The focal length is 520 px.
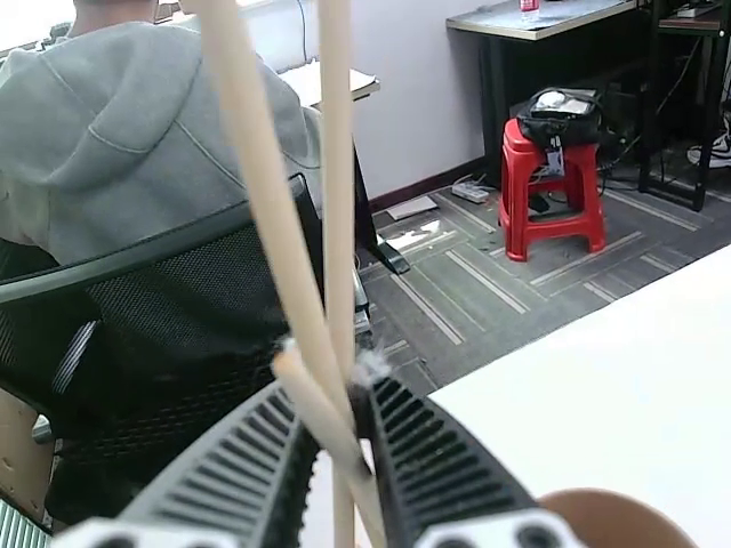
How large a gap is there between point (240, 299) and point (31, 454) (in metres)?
0.81

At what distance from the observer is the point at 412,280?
66.80 inches

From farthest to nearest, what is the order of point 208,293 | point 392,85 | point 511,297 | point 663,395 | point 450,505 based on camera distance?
point 392,85, point 511,297, point 208,293, point 663,395, point 450,505

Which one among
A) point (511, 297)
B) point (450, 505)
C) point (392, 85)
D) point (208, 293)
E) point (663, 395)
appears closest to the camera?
point (450, 505)

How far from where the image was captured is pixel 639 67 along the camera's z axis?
1.92 meters

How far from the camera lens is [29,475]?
1.10m

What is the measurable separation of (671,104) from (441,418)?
214.3 cm

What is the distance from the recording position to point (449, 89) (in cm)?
196.2

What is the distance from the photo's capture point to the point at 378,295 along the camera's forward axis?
65.98 inches

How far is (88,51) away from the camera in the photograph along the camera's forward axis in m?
0.63

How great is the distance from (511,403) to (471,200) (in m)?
1.64

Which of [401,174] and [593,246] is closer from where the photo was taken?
[593,246]

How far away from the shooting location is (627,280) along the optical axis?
150.3 cm

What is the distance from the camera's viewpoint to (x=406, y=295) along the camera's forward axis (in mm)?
1647

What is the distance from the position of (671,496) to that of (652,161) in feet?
6.06

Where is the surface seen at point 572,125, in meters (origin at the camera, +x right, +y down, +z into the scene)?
(0.578, -0.381, 1.384)

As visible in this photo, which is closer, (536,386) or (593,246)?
(536,386)

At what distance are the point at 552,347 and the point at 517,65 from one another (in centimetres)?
155.2

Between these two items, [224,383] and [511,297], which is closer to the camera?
[224,383]

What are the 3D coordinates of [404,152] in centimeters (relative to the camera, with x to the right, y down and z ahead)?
(19.5, -45.5, 203.1)

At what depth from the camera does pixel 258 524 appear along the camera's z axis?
8.0 cm

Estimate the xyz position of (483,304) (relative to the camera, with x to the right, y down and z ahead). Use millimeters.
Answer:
(381, 106, 1536)

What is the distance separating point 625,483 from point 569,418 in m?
0.06
